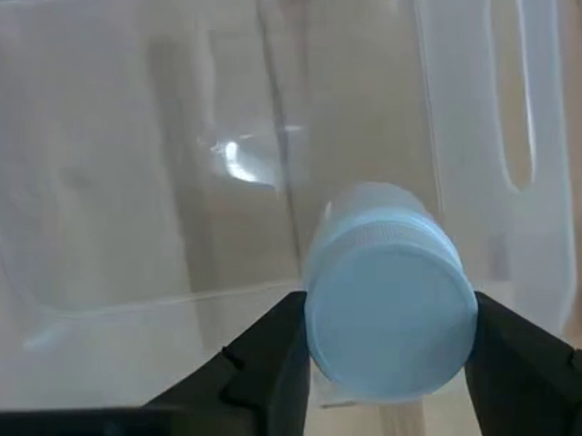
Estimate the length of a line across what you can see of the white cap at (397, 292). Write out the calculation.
Actual span ~ 3.2 cm
Endpoints: (308, 292), (472, 292)
Apparent span = 472 - 308 = 164 px
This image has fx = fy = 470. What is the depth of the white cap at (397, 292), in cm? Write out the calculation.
Distance = focal length * actual span / apparent span = 470 * 3.2 / 164 = 9.2 cm
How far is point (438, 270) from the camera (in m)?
0.091
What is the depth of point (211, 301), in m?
0.184
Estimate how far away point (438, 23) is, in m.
0.166
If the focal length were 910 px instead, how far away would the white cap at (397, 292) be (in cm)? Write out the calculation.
Distance = focal length * actual span / apparent span = 910 * 3.2 / 164 = 17.8 cm
